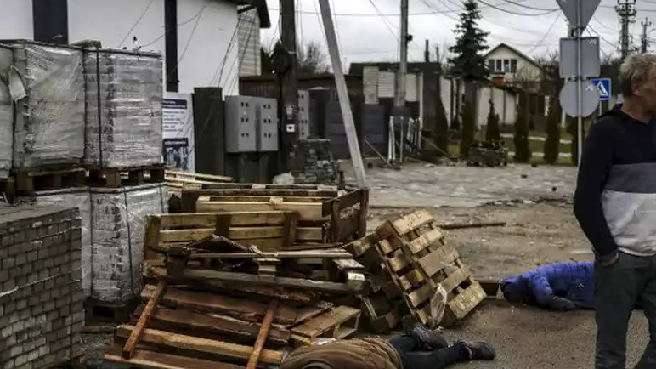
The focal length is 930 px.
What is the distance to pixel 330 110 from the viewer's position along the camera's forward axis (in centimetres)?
2955

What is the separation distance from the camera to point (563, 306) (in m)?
8.75

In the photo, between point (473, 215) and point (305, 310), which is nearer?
point (305, 310)

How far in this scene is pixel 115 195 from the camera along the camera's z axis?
25.9 feet

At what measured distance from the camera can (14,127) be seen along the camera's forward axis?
23.8 feet

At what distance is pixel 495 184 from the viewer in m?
25.4

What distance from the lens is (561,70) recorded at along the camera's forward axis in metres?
13.6

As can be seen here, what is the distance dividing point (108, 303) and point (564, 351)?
3.80 metres

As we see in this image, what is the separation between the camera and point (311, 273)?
7.37 meters

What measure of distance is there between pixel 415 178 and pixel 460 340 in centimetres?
1949

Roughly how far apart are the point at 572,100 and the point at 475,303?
5.56 m

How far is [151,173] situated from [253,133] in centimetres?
870

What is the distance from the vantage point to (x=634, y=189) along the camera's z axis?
4.88 metres

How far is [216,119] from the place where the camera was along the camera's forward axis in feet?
55.0

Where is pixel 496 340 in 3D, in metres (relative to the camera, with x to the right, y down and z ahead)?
(1.43, 1.32, 7.80)

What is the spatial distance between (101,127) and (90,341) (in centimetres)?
181

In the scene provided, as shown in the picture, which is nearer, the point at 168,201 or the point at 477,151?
the point at 168,201

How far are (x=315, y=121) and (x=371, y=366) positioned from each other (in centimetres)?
2172

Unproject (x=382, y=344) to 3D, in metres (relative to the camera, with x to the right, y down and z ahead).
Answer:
(0.37, 1.08, 6.24)

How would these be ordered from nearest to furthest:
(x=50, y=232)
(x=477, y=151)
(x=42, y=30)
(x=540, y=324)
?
1. (x=50, y=232)
2. (x=540, y=324)
3. (x=42, y=30)
4. (x=477, y=151)

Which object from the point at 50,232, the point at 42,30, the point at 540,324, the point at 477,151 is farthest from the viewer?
the point at 477,151

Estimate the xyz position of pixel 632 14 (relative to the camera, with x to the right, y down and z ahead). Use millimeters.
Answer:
(21979, -12228, 67056)

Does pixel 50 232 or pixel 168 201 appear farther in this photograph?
pixel 168 201
